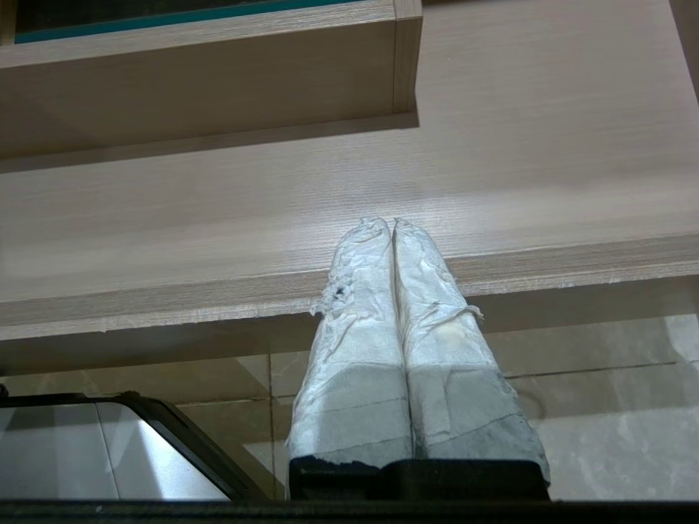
- Let me know the depth of the spot at pixel [421, 62].
[A] 217mm
[B] 413mm
- [B]
- Estimate the distance between the camera and the spot at pixel [240, 485].
[A] 236mm
[B] 139mm
[C] 681mm
[D] 401mm
- [D]
- Tell me the distance from the viewpoint to the spot at pixel [148, 139].
[A] 95mm
[B] 409mm
[C] 198mm
[D] 848mm
- [B]
- The spot at pixel [513, 81] is less than 210mm from camera, true?
[A] Yes
[B] No
- [B]
- Which is further off, the spot at pixel [70, 442] or the spot at pixel [664, 425]?
[A] the spot at pixel [70, 442]
[B] the spot at pixel [664, 425]
- [B]
- How far off is the spot at pixel [572, 38] from whoever took this picture?
[A] 404mm
[B] 844mm
[C] 1764mm
- [A]
- How distant is the spot at pixel [240, 485] from the spot at pixel [572, 38]?
[A] 476mm
[B] 771mm
[C] 1248mm
[D] 294mm
- [A]
